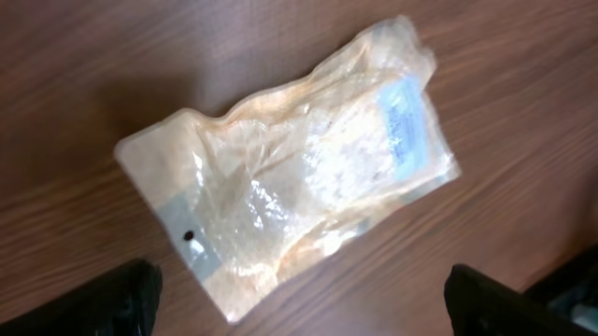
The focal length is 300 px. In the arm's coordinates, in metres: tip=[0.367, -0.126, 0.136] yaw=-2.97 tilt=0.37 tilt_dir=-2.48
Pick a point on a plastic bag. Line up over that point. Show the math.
Plastic bag: at (268, 181)
Where the gripper would land: (238, 167)
Gap right in the image ≈ 0.020 m
Gap up in the image ≈ -0.012 m
Image right, in the arm's axes = (cos(yaw), sin(yaw)) = (cos(-2.97), sin(-2.97)) = (-0.985, -0.171)
Image up, in the arm's axes = (-sin(yaw), cos(yaw)) = (0.171, -0.985)
Move = gap right × image right + gap up × image up = 0.020 × (-0.985, -0.171) + (-0.012) × (0.171, -0.985) = (-0.022, 0.008) m
Target = tip + move = (0.367, -0.126) + (-0.022, 0.008) = (0.345, -0.118) m
Length of the move = √((-0.022)² + 0.008²) = 0.023 m
Lined up to begin with (within 0.02 m)? 0.023 ≥ 0.02, so no
